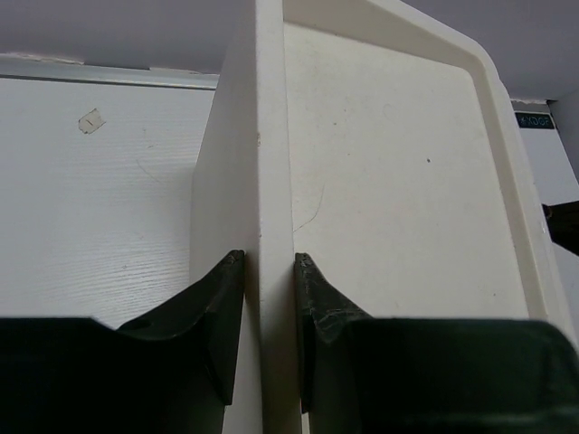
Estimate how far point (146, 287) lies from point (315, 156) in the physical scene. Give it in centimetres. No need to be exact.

26 cm.

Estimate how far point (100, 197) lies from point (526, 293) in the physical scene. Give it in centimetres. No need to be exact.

39 cm.

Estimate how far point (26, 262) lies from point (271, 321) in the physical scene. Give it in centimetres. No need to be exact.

33 cm.

